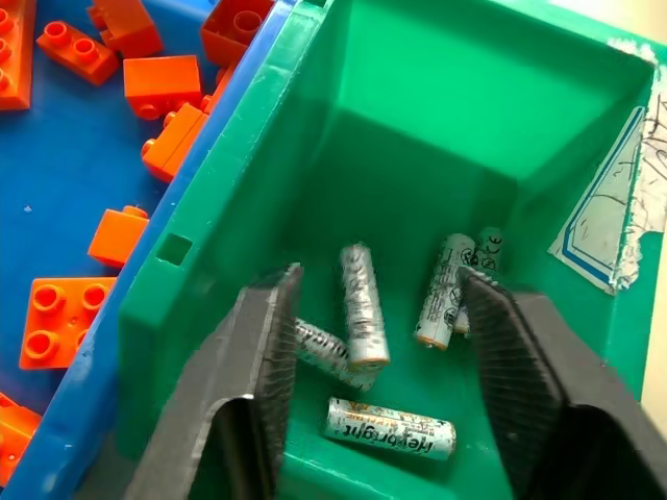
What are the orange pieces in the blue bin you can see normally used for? They are toy bricks for building things by snapping them together.
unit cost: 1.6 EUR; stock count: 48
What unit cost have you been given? The unit cost is 1.6 EUR.
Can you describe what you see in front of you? I see a green plastic bin with several small batteries in it, next to a blue bin of orange toy bricks, with my dark gripper fingers reaching in.
Is it the case that the spot at pixel 300,66 lies farther from the camera than the green bin at 438,136? Write 1 for yes and 0 for no. 0
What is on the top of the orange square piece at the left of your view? Round raised studs.
